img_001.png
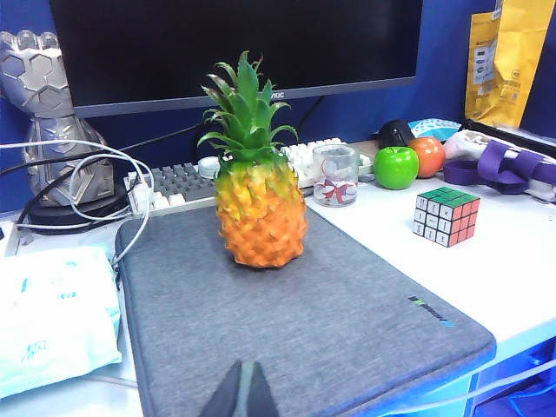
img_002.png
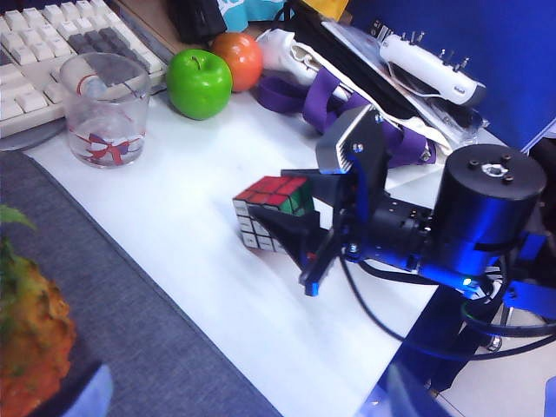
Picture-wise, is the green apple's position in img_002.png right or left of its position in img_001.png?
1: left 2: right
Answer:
1
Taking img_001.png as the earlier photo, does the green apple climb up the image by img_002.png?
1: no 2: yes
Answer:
2
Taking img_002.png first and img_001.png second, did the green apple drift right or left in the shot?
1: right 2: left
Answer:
1
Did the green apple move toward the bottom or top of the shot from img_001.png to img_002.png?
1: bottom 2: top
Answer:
2
